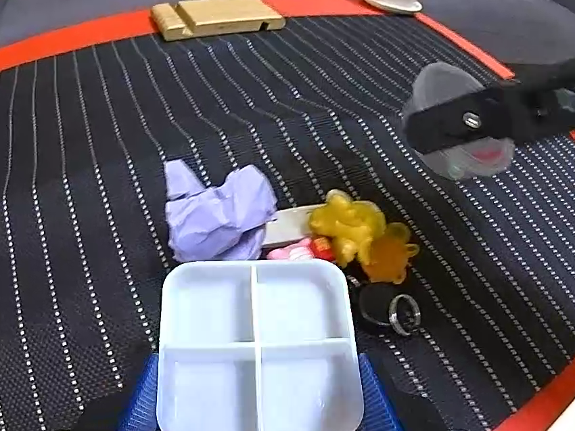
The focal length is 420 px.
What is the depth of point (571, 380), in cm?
18.0
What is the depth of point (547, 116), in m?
0.096
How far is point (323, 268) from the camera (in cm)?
13.0
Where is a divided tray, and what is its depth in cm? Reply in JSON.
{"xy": [256, 363], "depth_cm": 11.1}
